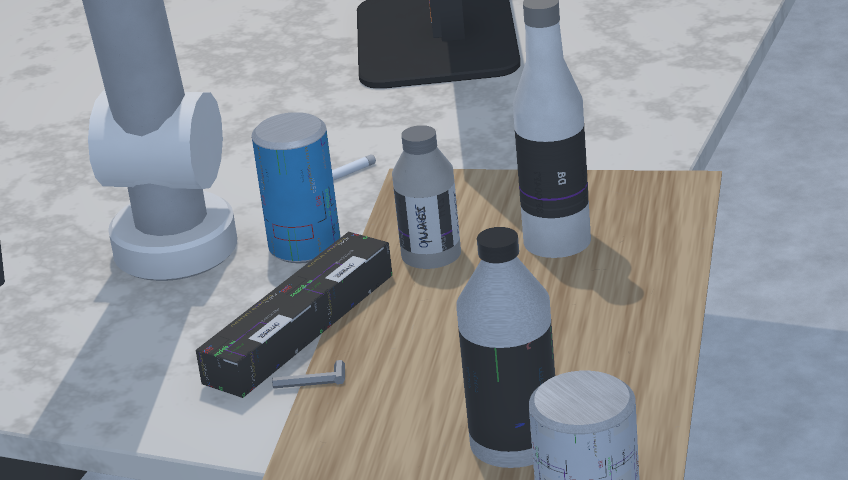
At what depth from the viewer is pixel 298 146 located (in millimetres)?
1787

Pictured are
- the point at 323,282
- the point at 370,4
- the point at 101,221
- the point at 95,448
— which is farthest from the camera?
the point at 370,4

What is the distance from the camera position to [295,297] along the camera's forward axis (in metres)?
1.73

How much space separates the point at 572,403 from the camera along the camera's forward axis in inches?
56.13

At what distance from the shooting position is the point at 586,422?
4.609ft

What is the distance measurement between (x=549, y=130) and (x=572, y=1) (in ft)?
1.88

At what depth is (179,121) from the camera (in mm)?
1784

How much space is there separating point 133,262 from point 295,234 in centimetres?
14.8

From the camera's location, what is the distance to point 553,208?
70.32 inches

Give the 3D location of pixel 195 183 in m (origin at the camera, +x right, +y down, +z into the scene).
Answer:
(-0.200, -0.049, 1.804)

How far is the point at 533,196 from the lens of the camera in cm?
178.7

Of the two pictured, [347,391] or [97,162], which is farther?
[97,162]

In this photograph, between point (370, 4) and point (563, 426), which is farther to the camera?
point (370, 4)

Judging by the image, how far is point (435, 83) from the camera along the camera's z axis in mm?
2142

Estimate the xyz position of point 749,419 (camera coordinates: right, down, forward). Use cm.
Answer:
(46.9, 25.8, 297.4)

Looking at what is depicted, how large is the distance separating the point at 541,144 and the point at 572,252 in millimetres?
112

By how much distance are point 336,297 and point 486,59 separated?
497 mm
